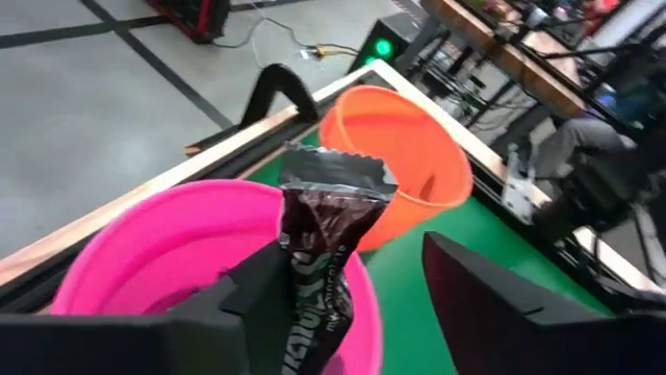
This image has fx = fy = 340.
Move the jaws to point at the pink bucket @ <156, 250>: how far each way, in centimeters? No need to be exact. left by 11, then down by 4
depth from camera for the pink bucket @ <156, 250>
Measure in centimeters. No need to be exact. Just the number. 19
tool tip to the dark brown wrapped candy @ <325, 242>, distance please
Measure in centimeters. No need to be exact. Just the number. 3
